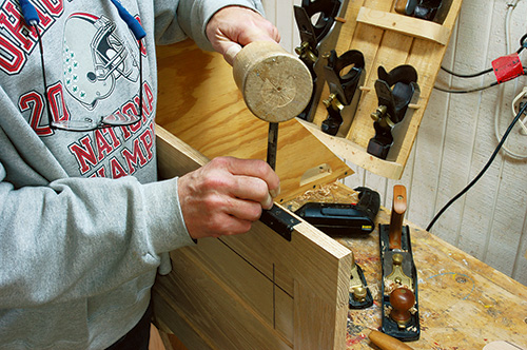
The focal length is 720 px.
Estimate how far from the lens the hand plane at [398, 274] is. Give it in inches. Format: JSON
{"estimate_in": 48.6}

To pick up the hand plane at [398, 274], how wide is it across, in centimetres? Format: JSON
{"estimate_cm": 5.7}

